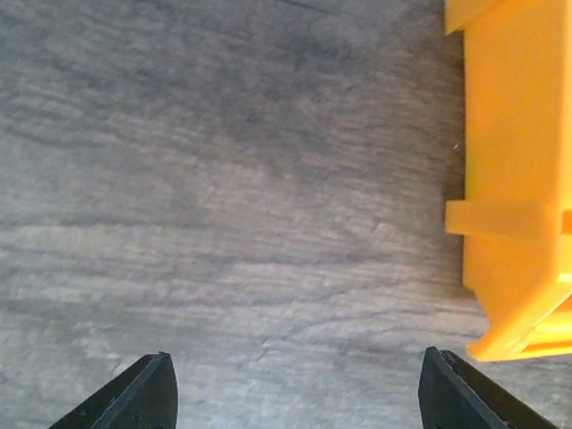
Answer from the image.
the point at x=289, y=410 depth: 19.3 centimetres.
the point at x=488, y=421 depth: 6.2 centimetres.
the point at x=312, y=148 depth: 19.5 centimetres.
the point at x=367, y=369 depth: 19.7 centimetres.
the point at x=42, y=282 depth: 18.2 centimetres.
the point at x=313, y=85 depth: 19.5 centimetres.
